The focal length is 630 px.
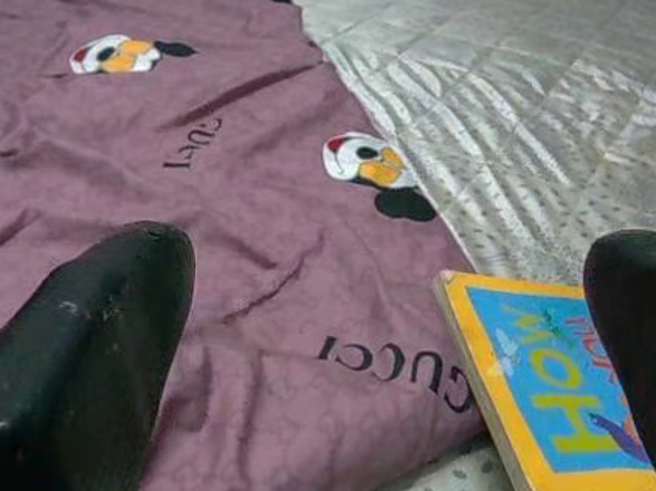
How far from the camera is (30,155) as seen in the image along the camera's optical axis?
502 mm

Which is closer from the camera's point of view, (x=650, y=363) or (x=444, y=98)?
(x=650, y=363)

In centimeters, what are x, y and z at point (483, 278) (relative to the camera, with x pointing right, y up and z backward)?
(10.2, -2.1, -41.1)

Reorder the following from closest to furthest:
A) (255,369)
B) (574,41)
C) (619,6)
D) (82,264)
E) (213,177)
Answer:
(82,264) → (255,369) → (213,177) → (574,41) → (619,6)

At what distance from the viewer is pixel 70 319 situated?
2.70 inches

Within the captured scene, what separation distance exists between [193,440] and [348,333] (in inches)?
4.29

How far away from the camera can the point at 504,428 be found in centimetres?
31.0

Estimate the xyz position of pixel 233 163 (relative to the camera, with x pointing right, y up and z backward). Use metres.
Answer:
(-0.077, 0.068, -0.519)

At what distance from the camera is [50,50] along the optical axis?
675 mm

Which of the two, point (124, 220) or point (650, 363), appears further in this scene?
point (124, 220)

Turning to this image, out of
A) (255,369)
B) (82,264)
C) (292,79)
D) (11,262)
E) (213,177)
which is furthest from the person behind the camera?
(292,79)

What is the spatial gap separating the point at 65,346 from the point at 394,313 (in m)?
0.305

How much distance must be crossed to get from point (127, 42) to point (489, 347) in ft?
1.770

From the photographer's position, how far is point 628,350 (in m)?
0.089

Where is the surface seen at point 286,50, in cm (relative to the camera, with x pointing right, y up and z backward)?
(-4.6, 21.8, -69.6)

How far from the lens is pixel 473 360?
0.346 m

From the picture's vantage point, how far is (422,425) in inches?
12.44

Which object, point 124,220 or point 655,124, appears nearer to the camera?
point 124,220

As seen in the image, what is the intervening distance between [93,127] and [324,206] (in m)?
0.220

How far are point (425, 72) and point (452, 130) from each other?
0.447 ft

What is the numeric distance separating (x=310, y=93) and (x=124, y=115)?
175 millimetres

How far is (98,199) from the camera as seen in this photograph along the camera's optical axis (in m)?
0.466

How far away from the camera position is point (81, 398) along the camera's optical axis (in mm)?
65
